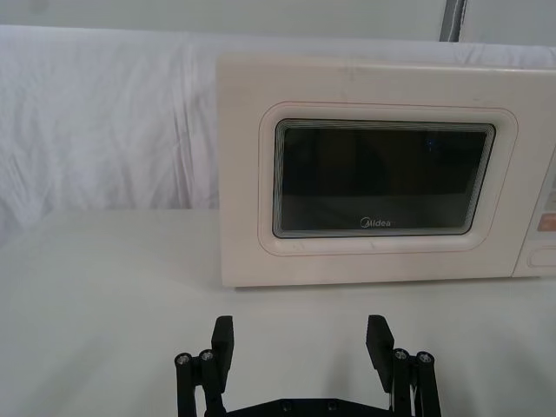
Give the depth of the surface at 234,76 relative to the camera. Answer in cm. roughly 29.7 centimeters
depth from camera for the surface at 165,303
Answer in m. roughly 0.390 meters
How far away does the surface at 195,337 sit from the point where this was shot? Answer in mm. roughly 342 millimeters
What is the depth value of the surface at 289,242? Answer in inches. roughly 14.7 inches
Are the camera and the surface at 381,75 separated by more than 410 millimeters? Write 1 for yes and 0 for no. 0
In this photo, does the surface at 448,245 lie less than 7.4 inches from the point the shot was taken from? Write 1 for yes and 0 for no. 0
